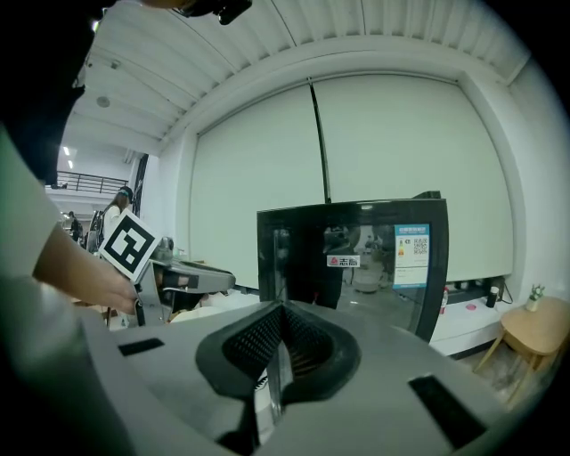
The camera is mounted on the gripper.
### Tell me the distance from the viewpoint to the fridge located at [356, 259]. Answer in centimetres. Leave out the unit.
21

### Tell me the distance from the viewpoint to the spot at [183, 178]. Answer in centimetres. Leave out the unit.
145

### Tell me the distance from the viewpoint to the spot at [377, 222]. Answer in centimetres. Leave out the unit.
19

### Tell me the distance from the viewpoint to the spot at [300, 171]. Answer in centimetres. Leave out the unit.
100

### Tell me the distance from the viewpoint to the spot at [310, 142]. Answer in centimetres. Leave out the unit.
97

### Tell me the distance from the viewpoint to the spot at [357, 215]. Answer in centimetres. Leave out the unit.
21

